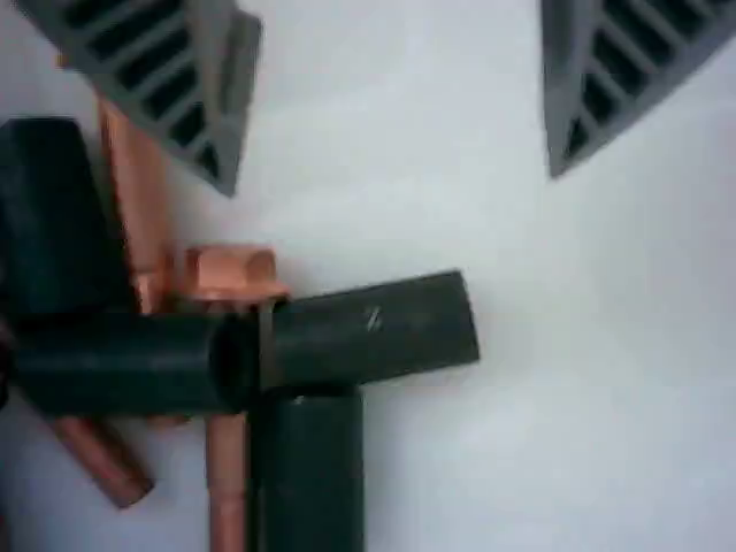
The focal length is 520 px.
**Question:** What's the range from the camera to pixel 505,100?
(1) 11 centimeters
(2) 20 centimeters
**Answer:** (2)

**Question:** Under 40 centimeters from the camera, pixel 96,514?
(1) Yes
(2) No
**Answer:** (1)

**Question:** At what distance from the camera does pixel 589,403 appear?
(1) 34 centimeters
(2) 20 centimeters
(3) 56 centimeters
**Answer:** (2)

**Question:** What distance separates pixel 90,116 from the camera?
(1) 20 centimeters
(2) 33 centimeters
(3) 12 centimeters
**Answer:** (1)

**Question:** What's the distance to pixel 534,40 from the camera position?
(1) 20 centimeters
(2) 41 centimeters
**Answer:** (1)

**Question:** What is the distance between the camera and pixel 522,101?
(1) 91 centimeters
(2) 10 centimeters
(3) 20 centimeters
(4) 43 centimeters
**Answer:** (3)

